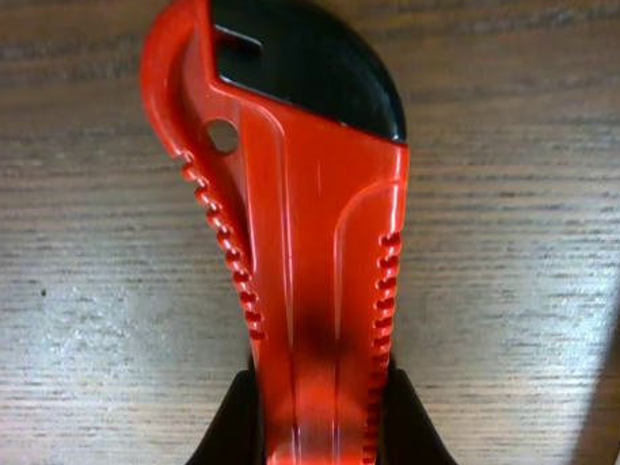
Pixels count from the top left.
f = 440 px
the point at (276, 327) depth (from camera)	7.7 centimeters
the point at (0, 217) observed depth	8.7 centimeters
farther of the point at (368, 317) and the point at (0, 364)	the point at (0, 364)
range the point at (472, 308) to the point at (368, 317)	2.7 centimeters
the point at (582, 286) depth (from camera)	8.5 centimeters
distance from camera to the point at (472, 308)	8.9 centimeters
